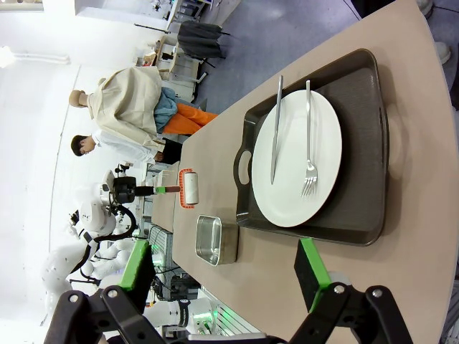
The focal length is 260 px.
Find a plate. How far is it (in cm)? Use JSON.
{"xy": [282, 206], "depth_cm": 49.0}
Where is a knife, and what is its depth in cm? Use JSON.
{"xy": [281, 78], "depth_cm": 50.7}
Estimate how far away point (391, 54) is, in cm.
31.4
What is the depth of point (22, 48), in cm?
350.5
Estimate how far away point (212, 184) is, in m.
0.875
